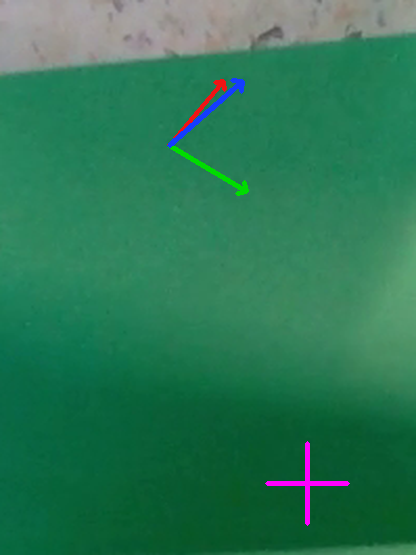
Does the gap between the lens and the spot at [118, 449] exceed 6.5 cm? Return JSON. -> {"answer": true}
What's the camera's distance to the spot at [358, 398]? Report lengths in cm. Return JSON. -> {"answer_cm": 12.6}
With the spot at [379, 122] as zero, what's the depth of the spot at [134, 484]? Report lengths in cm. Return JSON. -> {"answer_cm": 3.0}
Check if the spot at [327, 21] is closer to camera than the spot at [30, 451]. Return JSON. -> {"answer": true}
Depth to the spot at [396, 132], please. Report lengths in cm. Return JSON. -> {"answer_cm": 10.2}
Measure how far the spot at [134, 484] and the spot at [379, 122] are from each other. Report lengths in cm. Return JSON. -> {"answer_cm": 6.8}
